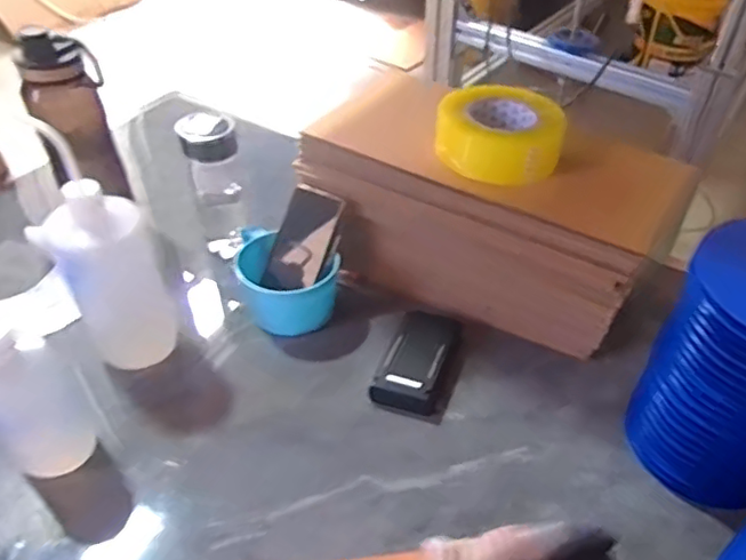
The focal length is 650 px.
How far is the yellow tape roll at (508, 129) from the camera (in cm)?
72.4
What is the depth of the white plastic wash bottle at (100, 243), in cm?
65.3
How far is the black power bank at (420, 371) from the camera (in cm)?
73.7
